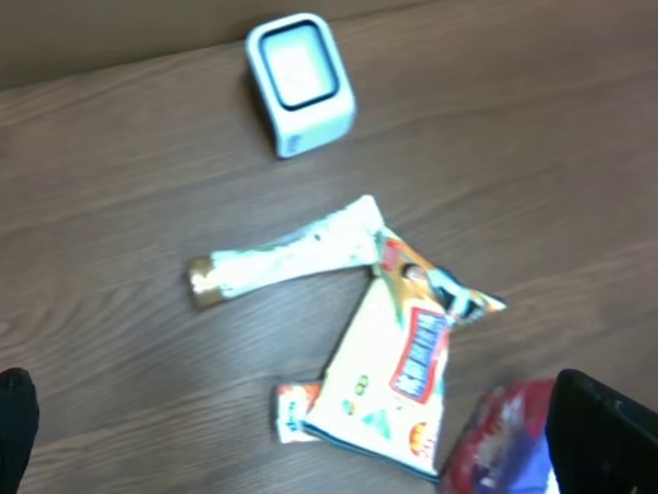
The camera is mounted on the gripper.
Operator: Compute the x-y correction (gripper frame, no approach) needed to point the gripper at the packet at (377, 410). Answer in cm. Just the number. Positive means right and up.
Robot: [+8.5, -27.3]
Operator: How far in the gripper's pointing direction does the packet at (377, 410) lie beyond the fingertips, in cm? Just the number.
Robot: 25.1
